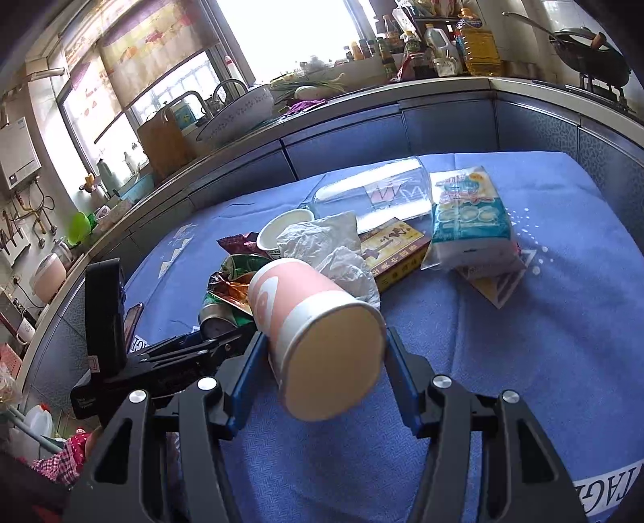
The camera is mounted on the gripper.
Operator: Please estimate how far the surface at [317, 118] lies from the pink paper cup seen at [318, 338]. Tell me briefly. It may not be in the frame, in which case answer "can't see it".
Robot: Around 71.9 cm, point to point.
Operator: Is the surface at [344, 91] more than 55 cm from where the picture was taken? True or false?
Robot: True.
